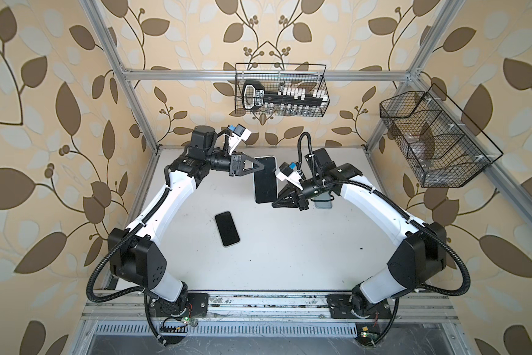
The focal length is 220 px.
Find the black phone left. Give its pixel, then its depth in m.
(227, 230), 0.920 m
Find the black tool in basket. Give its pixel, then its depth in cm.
(255, 95), 84.7 cm
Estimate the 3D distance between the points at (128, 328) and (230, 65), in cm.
100.6
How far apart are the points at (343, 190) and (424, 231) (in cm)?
18.1
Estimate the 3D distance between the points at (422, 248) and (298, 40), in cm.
77.6
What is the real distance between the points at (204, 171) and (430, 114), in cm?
81.8
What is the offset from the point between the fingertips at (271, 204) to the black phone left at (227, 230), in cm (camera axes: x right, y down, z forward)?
-15.8, 13.7, 20.2
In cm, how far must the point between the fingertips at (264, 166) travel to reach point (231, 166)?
10.5
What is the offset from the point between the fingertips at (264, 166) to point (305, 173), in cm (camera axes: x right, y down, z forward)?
13.3, 2.1, 3.6
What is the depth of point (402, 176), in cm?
100.4
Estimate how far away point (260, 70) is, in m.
0.923
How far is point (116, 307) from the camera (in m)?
0.760
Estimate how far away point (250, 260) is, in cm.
85.6
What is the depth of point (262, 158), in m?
0.668
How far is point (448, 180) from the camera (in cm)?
66.1
